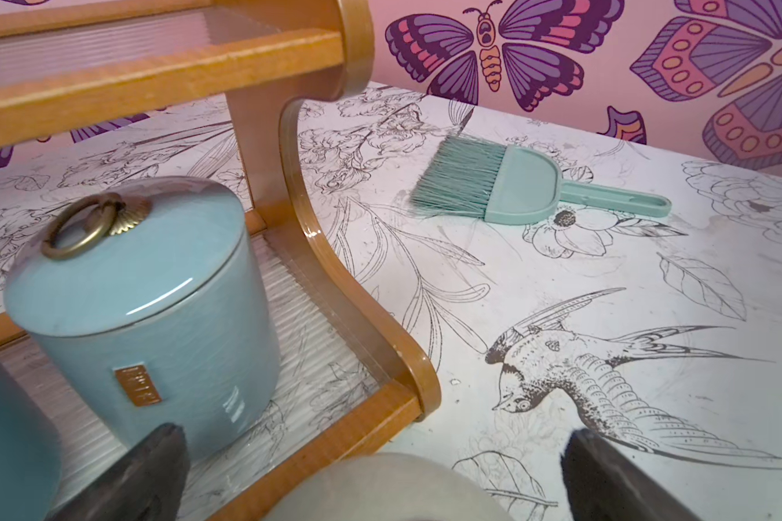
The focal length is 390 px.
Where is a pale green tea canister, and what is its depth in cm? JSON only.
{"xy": [135, 289], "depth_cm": 12.1}
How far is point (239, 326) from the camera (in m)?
0.150
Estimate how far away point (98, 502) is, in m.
0.068
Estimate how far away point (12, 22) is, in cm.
16.7
